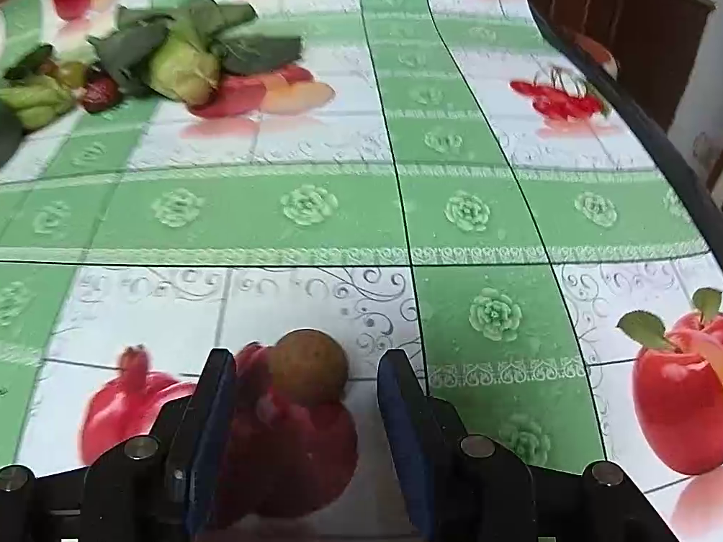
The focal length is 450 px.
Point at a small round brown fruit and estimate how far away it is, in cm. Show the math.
Location: (305, 361)
Edge pixels: (271, 375), (346, 359)
Apparent size = sqrt((346 - 271)**2 + (375 - 359)**2) = 77 px
Actual size ~ 2.2 cm
Depth = focal length * actual size / apparent size = 450 * 2.2 / 77 = 12.9 cm
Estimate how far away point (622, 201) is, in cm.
17.5
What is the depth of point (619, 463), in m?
0.102
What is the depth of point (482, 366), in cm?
13.3
